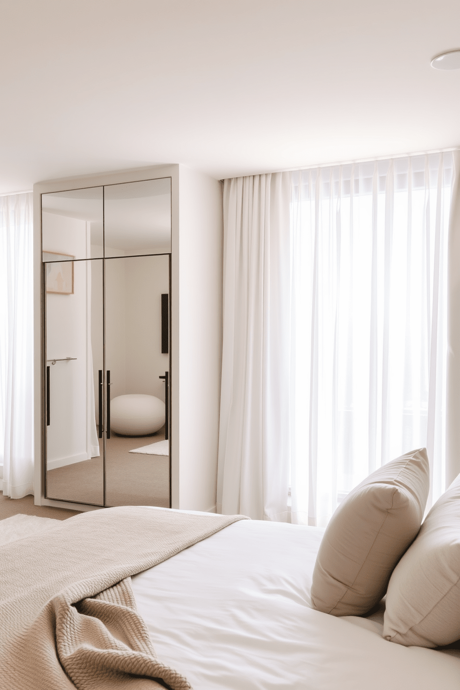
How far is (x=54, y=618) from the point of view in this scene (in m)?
1.52

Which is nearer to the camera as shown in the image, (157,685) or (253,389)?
(157,685)

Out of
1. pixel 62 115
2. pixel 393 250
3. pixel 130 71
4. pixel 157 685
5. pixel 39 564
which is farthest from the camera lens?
pixel 393 250

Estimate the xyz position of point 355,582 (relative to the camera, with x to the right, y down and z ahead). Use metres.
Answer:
(0.35, 0.65, 1.62)

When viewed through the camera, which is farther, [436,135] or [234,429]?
[234,429]

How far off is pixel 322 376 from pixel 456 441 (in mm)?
1038

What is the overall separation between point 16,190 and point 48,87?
2461 millimetres

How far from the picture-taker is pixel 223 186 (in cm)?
482

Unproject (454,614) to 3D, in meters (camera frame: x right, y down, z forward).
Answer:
(0.52, 0.63, 1.37)

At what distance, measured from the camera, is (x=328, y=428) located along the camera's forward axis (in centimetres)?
440

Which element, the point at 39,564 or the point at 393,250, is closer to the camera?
the point at 39,564

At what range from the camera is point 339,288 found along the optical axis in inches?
172

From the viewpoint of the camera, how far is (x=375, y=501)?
1567mm

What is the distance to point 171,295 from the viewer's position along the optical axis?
4359mm

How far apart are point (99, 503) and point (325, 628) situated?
3369 millimetres

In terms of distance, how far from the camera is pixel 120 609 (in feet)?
5.18

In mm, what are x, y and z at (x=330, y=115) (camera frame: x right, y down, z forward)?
(570, -1302, 3340)

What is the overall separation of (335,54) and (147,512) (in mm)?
2180

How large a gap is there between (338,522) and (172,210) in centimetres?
312

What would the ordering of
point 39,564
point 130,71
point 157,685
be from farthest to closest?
point 130,71, point 39,564, point 157,685

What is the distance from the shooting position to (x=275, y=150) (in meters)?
3.97

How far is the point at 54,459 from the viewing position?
15.9 ft

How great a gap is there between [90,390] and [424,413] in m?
2.54
